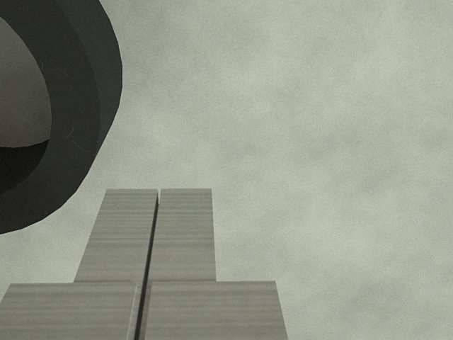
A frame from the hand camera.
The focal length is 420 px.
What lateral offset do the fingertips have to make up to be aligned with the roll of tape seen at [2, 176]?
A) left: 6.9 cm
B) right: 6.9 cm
A)
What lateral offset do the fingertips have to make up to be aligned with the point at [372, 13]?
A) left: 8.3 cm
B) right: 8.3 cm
B)
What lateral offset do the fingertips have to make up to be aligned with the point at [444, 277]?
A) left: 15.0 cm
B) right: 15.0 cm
B)
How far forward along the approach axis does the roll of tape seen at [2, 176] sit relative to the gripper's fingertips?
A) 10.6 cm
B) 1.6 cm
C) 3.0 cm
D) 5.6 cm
D)
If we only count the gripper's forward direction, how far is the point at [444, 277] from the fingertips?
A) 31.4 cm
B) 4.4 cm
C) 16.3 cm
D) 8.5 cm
D)
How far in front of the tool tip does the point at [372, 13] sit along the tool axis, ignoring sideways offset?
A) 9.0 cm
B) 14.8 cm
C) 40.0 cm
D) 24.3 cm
A)
